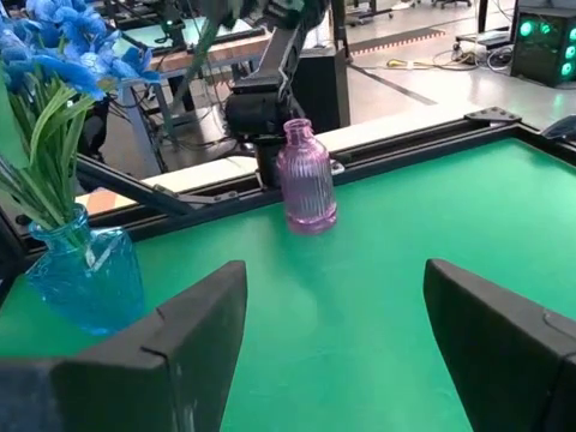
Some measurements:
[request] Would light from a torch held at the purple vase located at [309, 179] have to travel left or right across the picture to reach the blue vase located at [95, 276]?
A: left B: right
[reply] A
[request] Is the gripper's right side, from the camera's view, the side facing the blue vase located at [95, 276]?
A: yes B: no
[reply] B
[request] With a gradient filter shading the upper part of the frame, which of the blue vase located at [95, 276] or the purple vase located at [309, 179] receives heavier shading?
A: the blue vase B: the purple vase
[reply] B
